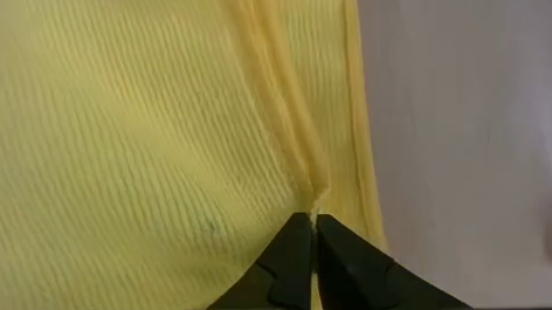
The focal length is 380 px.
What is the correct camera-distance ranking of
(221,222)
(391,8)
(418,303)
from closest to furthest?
1. (418,303)
2. (221,222)
3. (391,8)

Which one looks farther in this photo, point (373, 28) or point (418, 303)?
point (373, 28)

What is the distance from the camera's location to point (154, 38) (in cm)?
12.5

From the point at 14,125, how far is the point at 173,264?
0.214 feet

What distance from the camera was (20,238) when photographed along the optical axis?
0.116m

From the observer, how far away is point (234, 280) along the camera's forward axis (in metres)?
0.118

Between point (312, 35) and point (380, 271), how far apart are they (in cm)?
8.5

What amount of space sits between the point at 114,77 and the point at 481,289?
0.141 metres

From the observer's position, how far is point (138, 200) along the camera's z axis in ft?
0.382

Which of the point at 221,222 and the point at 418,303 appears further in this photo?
the point at 221,222

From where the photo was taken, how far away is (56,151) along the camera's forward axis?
118 mm

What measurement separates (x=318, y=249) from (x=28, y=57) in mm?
106

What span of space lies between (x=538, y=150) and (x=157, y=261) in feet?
0.447

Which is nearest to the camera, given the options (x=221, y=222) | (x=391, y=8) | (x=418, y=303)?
(x=418, y=303)

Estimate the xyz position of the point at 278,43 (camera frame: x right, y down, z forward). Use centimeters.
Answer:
(0.1, -3.6, 12.7)

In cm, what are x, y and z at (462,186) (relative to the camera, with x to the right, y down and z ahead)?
(6.5, 1.1, 13.2)

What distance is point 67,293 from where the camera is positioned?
0.114 m

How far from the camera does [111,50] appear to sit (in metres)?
0.123

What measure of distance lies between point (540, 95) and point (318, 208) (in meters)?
0.093

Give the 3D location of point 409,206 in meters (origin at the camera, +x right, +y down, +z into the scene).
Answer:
(0.046, 0.018, 0.130)

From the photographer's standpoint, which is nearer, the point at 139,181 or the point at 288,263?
the point at 288,263

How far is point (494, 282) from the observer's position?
12.9cm

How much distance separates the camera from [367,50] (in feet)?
0.440
